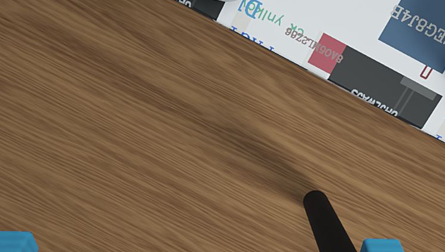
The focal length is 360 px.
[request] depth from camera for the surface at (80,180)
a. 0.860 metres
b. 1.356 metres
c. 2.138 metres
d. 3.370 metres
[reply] b.
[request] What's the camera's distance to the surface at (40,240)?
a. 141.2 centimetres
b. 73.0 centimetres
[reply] a.
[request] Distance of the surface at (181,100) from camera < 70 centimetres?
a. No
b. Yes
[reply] a.
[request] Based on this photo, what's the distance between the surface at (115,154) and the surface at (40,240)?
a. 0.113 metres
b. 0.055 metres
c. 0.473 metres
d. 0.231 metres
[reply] c.
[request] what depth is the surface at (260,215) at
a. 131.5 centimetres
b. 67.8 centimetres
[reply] a.
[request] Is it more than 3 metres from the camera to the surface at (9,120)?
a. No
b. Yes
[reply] a.
